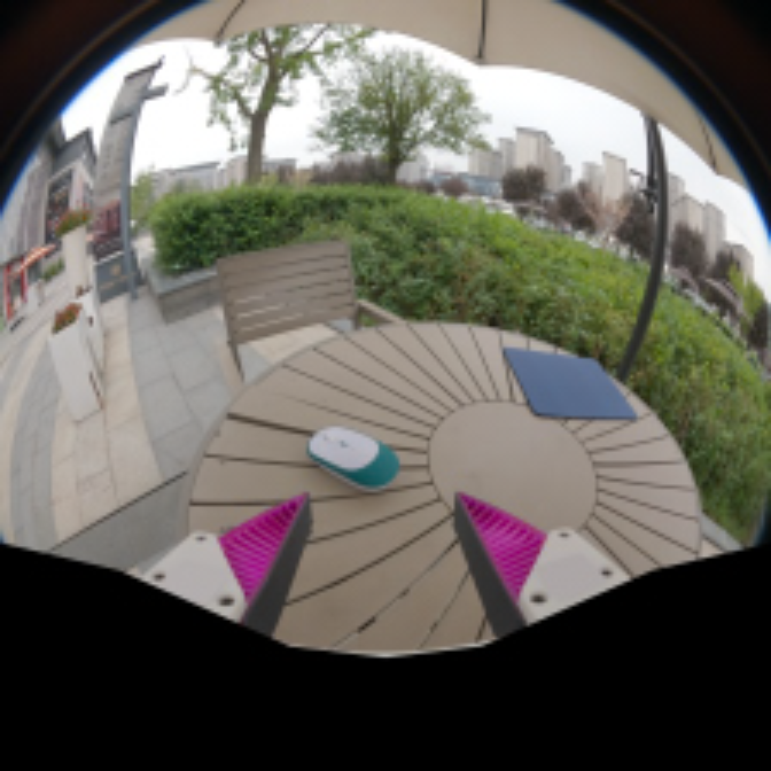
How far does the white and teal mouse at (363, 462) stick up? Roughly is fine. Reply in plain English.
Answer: It stands 32 mm high.
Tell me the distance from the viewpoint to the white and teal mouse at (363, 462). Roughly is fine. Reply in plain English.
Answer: Depth: 292 mm.
